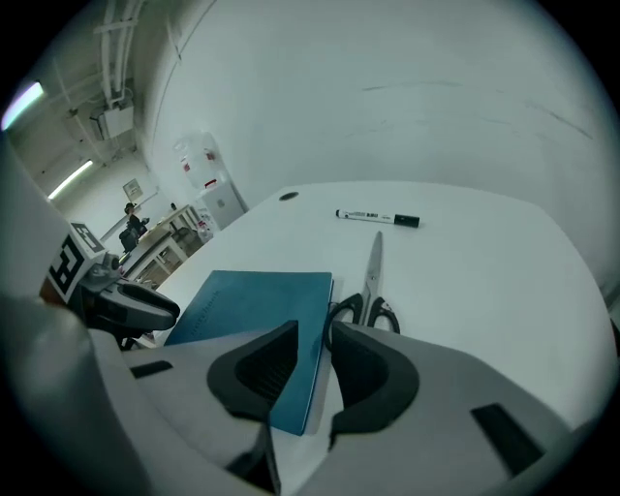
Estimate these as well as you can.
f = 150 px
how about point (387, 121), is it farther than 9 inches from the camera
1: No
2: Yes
2
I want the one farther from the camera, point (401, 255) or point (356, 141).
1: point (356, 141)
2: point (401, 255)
1
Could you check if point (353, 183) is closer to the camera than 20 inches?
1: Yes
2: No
1
